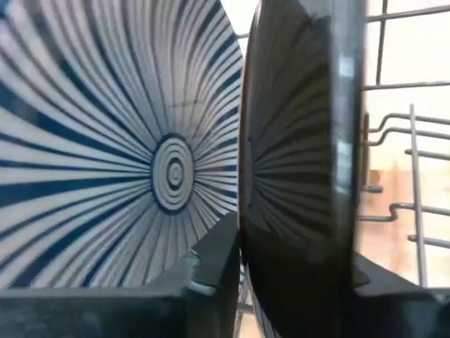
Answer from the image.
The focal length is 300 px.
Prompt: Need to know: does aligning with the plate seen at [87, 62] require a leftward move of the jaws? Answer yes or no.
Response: yes

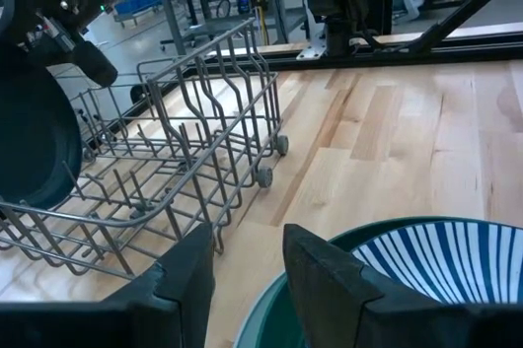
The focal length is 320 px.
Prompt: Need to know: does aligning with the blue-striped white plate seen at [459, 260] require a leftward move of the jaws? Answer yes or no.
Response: no

